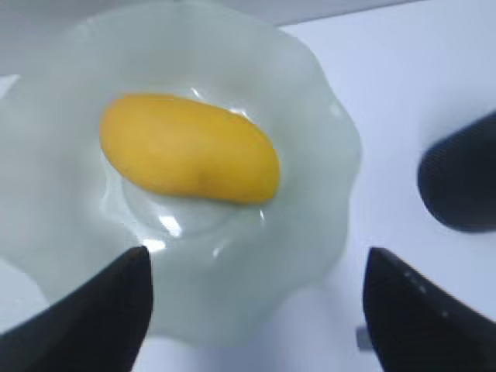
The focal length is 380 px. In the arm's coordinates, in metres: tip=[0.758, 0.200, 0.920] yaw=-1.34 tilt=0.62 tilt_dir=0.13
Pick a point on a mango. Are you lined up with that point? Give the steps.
Mango: pixel (189, 158)
Where the gripper would land if it went straight down: (237, 277)
Offset right in the picture ~ -0.030 m
Offset up in the picture ~ 0.066 m
Picture right, in the arm's axes = (cos(yaw), sin(yaw)) = (cos(-1.34), sin(-1.34)) = (0.229, -0.973)
Picture up, in the arm's axes = (-sin(yaw), cos(yaw)) = (0.973, 0.229)
Move = offset right * picture right + offset up * picture up = -0.030 * (0.229, -0.973) + 0.066 * (0.973, 0.229) = (0.057, 0.044) m
Target = tip + move = (0.758, 0.200) + (0.057, 0.044) = (0.815, 0.244) m
Length of the move = sqrt(0.057**2 + 0.044**2) = 0.072 m
Lined up (within 0.02 m)? 0.072 >= 0.02, so no
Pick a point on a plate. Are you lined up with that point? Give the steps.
Plate: pixel (326, 155)
Where the gripper would land if it went straight down: (237, 277)
Offset right in the picture ~ 0.054 m
Offset up in the picture ~ 0.075 m
Picture right, in the arm's axes = (cos(yaw), sin(yaw)) = (cos(-1.34), sin(-1.34)) = (0.229, -0.973)
Picture up, in the arm's axes = (-sin(yaw), cos(yaw)) = (0.973, 0.229)
Move = offset right * picture right + offset up * picture up = 0.054 * (0.229, -0.973) + 0.075 * (0.973, 0.229) = (0.085, -0.035) m
Target = tip + move = (0.758, 0.200) + (0.085, -0.035) = (0.843, 0.165) m
Length of the move = sqrt(0.085**2 + (-0.035)**2) = 0.092 m
Lined up (within 0.02 m)? 0.092 >= 0.02, so no
